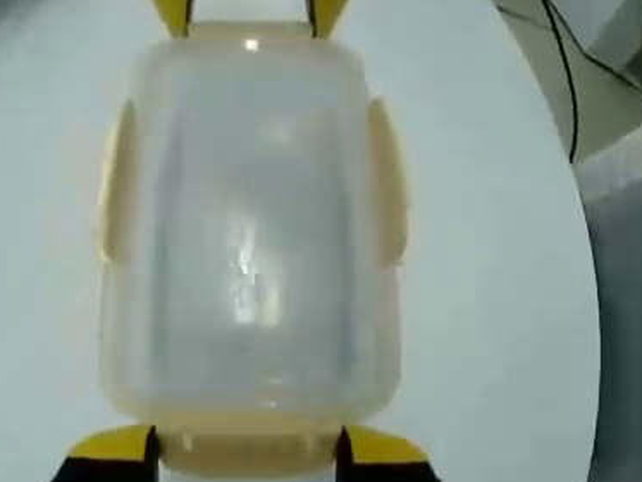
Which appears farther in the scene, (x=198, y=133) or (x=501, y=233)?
(x=501, y=233)

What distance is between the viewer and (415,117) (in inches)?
9.69

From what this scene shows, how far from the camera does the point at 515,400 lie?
0.648 ft

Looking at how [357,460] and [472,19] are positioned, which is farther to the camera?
[472,19]

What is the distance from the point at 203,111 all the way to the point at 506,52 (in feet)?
0.974

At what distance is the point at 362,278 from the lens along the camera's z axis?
7.10 inches

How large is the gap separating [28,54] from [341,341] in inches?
14.71

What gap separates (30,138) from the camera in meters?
0.206

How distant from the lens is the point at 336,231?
18.6cm

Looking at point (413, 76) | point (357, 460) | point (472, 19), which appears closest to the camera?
point (357, 460)

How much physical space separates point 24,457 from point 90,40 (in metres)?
0.341

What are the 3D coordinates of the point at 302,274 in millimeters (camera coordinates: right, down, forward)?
(-9, 16, 176)

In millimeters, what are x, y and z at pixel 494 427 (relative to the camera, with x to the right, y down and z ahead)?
(117, 114, 191)

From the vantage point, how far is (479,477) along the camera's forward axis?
0.591 feet

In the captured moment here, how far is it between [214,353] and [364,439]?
8.9 cm

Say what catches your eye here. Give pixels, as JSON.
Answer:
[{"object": "clear plastic container", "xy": [252, 231]}]

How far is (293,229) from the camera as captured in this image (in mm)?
183

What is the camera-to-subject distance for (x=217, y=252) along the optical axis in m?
0.173
